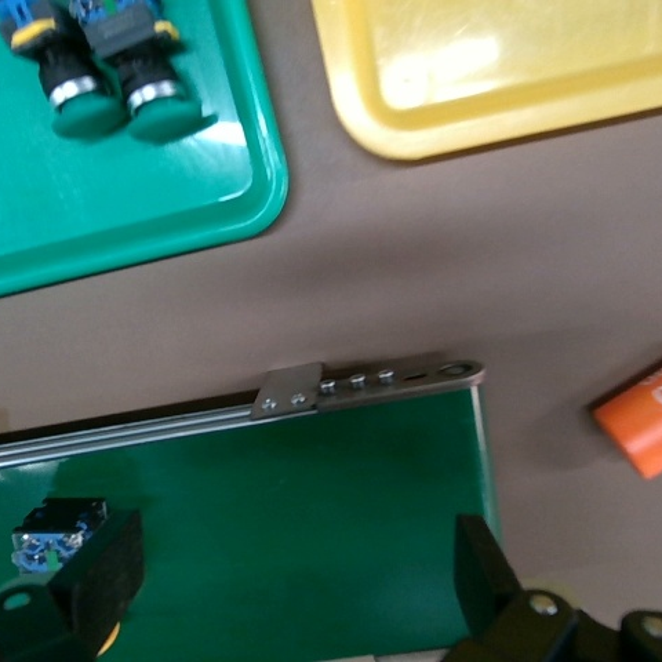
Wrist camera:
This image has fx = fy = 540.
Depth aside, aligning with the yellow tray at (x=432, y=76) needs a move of 2.4 in to the right and 7.0 in up.
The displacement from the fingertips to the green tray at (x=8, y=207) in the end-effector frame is 7.0 in to the left, 4.5 in up and 6.2 in forward.
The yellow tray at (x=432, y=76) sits 10.8 in from the camera.
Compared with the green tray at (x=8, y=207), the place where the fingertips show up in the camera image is lower.
